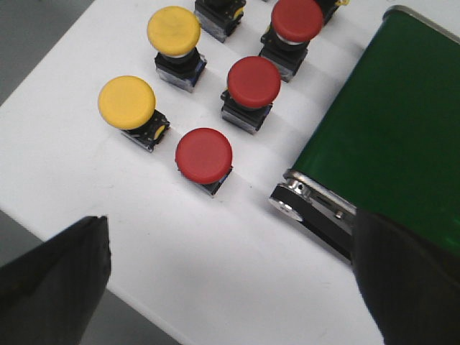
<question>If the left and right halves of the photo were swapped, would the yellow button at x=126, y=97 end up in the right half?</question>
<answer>Yes</answer>
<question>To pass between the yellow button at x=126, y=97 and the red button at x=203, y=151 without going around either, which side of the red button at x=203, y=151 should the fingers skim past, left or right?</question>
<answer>Left</answer>
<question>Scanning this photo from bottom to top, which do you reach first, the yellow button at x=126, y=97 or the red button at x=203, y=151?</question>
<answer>The red button</answer>
